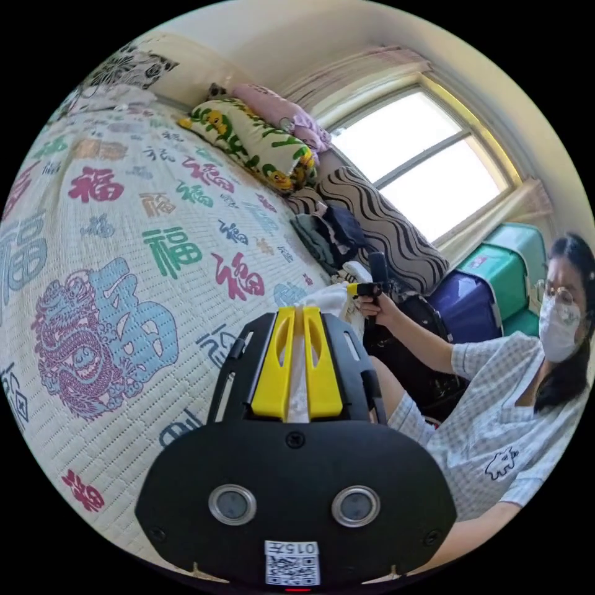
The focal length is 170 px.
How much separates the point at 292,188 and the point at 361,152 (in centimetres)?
95.9

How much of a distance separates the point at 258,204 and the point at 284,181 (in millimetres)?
503

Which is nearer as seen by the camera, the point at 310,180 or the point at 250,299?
the point at 250,299

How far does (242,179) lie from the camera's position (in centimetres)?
73.2

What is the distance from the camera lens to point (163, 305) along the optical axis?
0.669ft

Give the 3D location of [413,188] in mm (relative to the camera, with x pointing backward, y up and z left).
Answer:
(-1260, 1135, -1124)

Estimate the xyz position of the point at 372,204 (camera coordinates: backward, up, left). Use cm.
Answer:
(-103.1, 69.0, -50.7)

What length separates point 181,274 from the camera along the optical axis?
24.9 cm

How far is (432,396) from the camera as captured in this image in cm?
84.7

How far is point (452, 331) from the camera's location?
0.767 metres

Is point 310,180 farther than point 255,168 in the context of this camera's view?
Yes

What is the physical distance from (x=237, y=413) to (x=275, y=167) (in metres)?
1.181

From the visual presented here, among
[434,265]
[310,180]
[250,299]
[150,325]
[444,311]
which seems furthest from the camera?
[310,180]

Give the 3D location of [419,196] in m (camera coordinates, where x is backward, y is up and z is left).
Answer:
(-1.270, 1.048, -1.177)

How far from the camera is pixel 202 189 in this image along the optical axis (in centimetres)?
40.8

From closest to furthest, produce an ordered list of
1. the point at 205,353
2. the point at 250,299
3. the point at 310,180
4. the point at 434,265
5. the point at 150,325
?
the point at 150,325 → the point at 205,353 → the point at 250,299 → the point at 434,265 → the point at 310,180

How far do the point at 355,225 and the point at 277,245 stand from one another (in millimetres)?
560

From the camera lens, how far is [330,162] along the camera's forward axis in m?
1.183

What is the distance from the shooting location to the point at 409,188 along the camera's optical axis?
127.8 cm

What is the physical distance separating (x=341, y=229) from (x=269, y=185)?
2.073ft

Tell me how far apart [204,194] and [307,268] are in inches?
18.13

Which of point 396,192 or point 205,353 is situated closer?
point 205,353

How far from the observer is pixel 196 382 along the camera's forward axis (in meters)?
0.190
